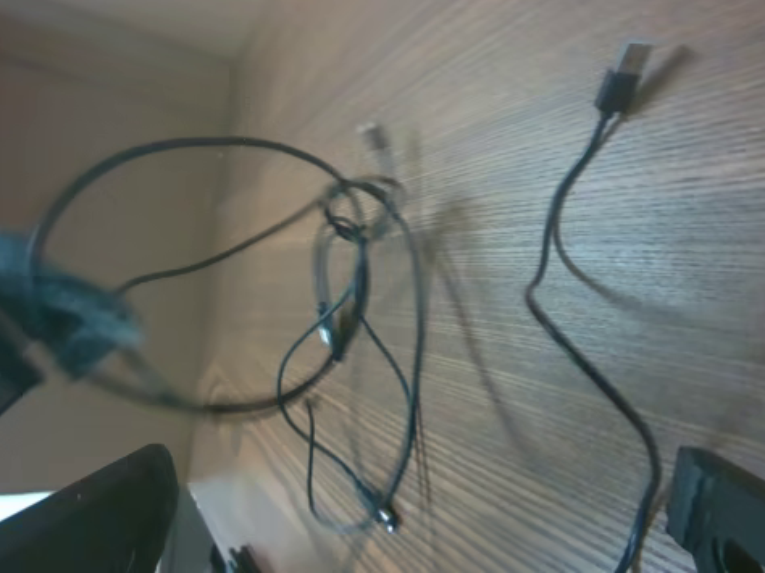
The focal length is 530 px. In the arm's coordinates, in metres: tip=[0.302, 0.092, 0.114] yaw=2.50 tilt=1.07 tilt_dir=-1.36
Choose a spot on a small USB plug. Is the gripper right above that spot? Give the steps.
Small USB plug: at (620, 81)
Spot straight below the gripper: (753, 433)
Error right in the picture ≈ -0.036 m
Error up in the picture ≈ 0.139 m
Picture right, in the arm's axes = (cos(yaw), sin(yaw)) = (cos(2.50), sin(2.50)) = (-0.801, 0.598)
Picture up, in the arm's axes = (-sin(yaw), cos(yaw)) = (-0.598, -0.801)
Move = error right × picture right + error up × picture up = -0.036 × (-0.801, 0.598) + 0.139 × (-0.598, -0.801) = (-0.054, -0.133) m
New position = tip + move = (0.302, 0.092) + (-0.054, -0.133) = (0.248, -0.041) m
Length of the move = √((-0.054)² + (-0.133)²) = 0.144 m
Lined up (within 0.02 m)? 0.144 ≥ 0.02, so no
